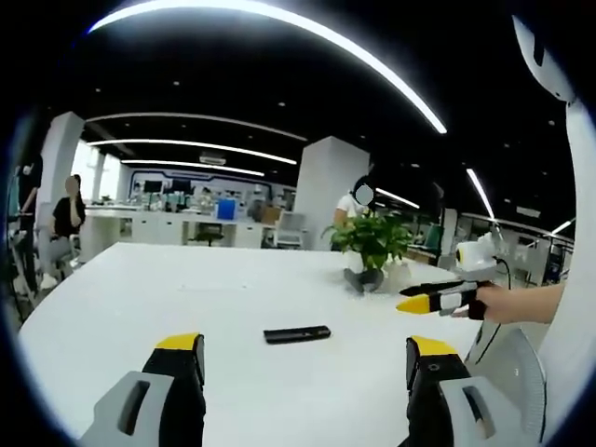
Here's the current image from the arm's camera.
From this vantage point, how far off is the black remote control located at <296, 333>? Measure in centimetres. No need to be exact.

39cm

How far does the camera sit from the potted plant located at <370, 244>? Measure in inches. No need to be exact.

31in

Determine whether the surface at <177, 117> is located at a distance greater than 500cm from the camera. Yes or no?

no

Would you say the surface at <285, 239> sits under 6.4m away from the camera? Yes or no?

yes

